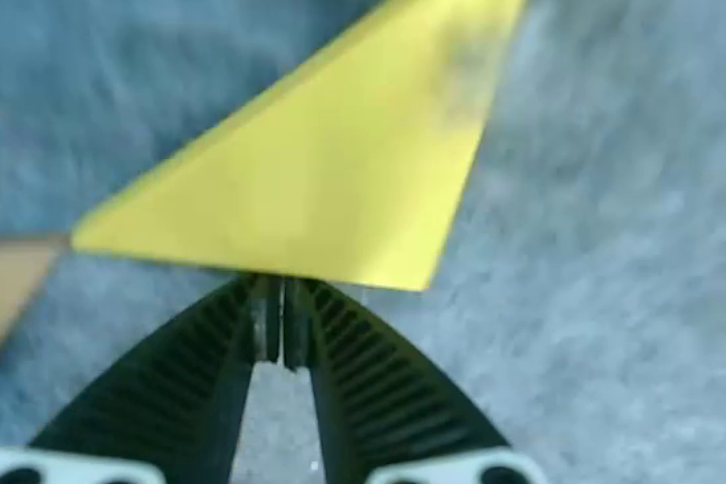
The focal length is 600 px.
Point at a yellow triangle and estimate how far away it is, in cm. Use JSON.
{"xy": [333, 179], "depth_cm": 10.4}
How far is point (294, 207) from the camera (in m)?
0.11
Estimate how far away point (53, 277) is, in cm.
12.4
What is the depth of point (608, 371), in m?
0.13
